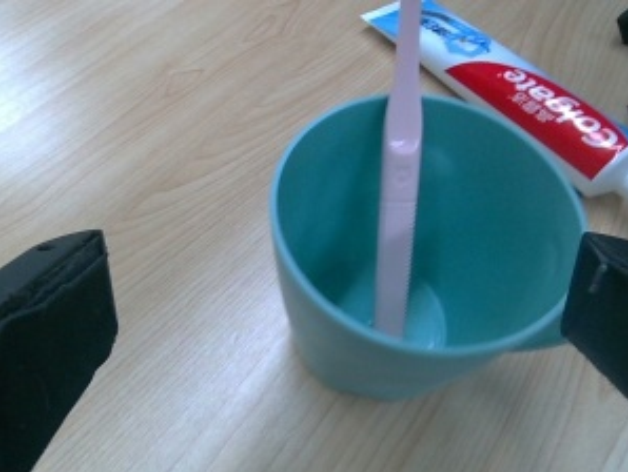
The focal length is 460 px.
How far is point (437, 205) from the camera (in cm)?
18.0
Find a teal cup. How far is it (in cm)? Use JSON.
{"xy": [500, 222], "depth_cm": 15.9}
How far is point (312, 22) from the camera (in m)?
0.319
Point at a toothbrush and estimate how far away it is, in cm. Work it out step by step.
Pixel: (401, 152)
Edge pixels: (381, 168), (417, 170)
Size in the image = sqrt((417 - 381)^2 + (170 - 168)^2) = 36 px
True size ≈ 1.1 cm
Distance from the camera = focal length * true size / size in the image = 460 * 1.1 / 36 = 14.1 cm
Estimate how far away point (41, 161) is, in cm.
25.0
